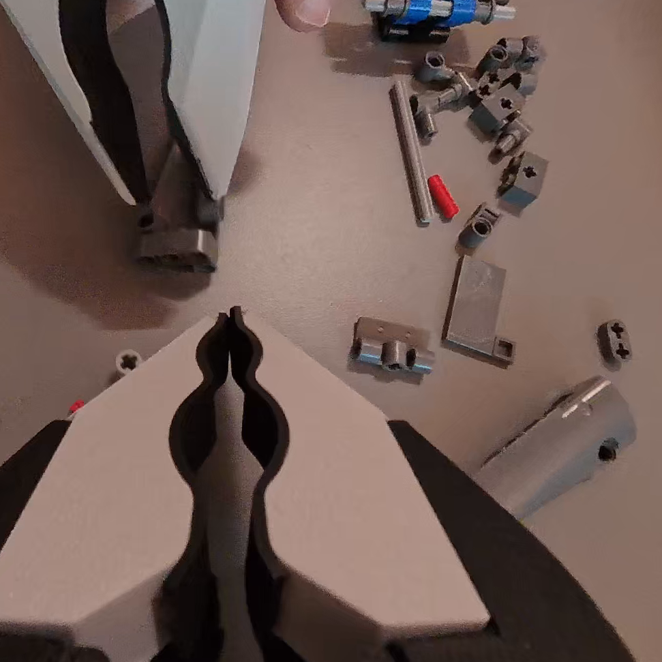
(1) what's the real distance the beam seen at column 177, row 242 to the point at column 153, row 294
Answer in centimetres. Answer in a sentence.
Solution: The beam seen at column 177, row 242 and the point at column 153, row 294 are 1.9 centimeters apart.
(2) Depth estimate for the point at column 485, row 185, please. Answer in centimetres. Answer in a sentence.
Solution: In camera coordinates, the point at column 485, row 185 has a depth of 21.3 centimeters.
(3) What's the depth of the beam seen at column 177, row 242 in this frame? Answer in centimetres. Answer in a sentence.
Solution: Along the camera's viewing axis, the beam seen at column 177, row 242 is 15.4 centimeters out.
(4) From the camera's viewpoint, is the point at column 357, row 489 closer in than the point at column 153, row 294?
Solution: Yes
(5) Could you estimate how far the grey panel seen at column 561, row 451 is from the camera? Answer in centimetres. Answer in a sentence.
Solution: The grey panel seen at column 561, row 451 has a depth from the camera of 17.2 centimeters.
